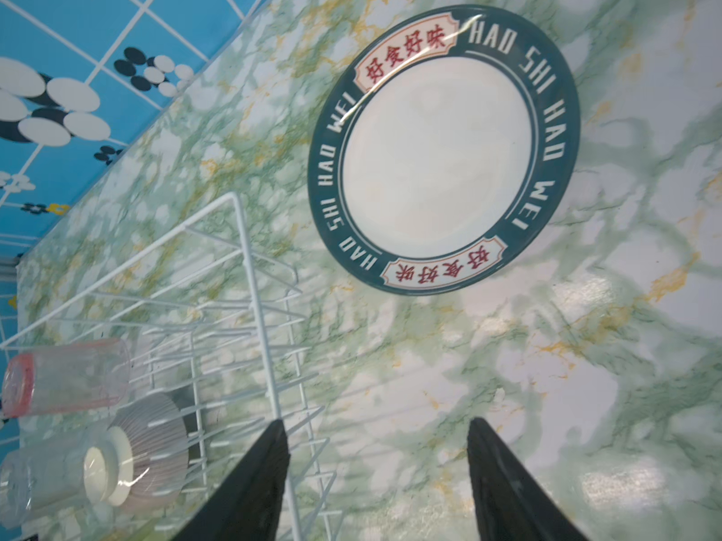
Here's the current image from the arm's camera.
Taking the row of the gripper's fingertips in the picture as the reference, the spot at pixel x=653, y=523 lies below it.
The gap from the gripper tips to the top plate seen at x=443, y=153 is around 20.8 centimetres.
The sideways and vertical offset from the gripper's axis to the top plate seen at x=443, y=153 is 5.7 centimetres to the right and 5.2 centimetres up.
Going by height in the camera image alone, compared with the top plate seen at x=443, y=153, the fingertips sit lower.
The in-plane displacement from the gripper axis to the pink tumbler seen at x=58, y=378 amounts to 35.3 centimetres to the left and 17.2 centimetres down.
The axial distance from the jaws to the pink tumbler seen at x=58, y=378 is 18.8 centimetres.
